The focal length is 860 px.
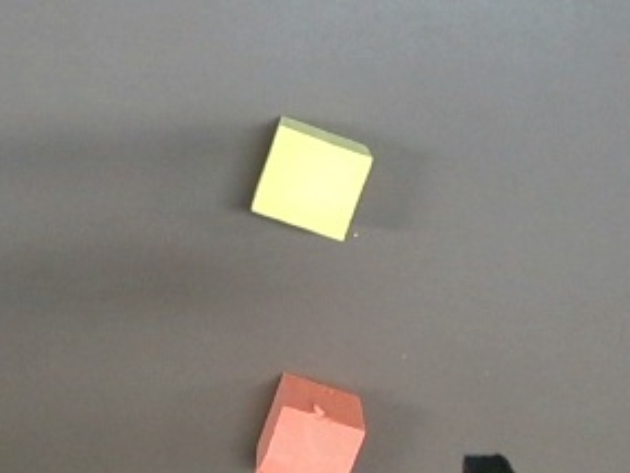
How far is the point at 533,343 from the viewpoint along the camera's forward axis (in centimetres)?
63.8

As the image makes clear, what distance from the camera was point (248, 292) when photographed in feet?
2.043

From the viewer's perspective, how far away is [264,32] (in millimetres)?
576

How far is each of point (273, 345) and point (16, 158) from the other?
22.8cm

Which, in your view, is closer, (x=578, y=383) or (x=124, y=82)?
(x=124, y=82)

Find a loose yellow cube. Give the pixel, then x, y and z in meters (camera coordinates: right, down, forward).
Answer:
(310,177), at (-0.003, -0.038, 0.543)

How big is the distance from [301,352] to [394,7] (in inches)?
10.05

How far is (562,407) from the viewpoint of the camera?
0.651 metres

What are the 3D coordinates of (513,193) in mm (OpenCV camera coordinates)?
(139, -31, 609)

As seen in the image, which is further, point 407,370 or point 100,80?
point 407,370

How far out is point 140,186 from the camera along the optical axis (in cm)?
60.1

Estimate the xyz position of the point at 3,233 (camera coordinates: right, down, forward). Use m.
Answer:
(-0.225, -0.002, 0.608)

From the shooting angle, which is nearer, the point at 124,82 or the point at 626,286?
the point at 124,82

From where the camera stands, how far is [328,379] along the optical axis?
25.23 inches

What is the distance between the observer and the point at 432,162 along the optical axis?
0.602 meters

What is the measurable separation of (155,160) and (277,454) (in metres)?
0.218

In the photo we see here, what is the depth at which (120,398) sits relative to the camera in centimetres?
64.1

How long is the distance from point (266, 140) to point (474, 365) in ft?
0.735
